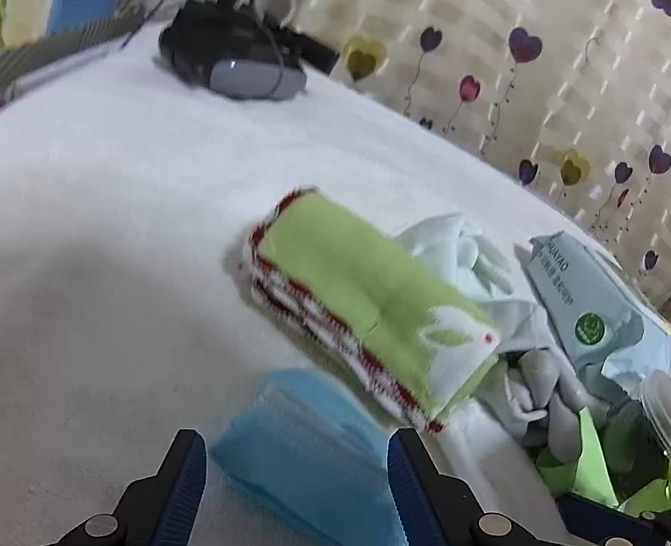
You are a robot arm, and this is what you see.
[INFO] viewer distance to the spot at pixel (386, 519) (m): 0.12
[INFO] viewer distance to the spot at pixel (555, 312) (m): 0.32
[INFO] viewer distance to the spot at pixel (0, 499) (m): 0.09
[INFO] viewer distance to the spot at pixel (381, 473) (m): 0.12
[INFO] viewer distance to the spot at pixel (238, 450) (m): 0.12
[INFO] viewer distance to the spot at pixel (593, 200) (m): 0.80
